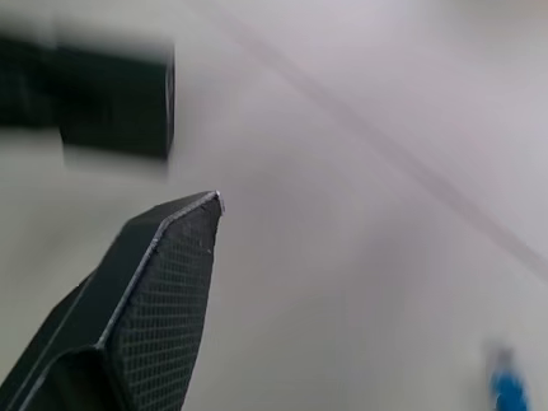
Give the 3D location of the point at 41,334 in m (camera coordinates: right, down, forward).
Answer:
(-0.028, 0.015, 0.063)

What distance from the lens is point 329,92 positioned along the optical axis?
273mm

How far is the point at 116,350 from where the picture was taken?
0.06 meters

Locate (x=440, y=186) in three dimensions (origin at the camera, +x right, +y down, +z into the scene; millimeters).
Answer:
(84, -10, 247)

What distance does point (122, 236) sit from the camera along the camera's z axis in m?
0.08

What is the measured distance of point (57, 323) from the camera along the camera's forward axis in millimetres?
64

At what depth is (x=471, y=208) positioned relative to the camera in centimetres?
24.1

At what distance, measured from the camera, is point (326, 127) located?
25.9 cm

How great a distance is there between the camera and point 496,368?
0.19 meters

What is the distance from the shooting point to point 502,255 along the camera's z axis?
0.736 feet

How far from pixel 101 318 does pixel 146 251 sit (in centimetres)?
1.2

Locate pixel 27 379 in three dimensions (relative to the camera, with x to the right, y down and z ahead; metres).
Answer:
(-0.027, 0.019, 0.058)

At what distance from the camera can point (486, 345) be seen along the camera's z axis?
0.20 metres
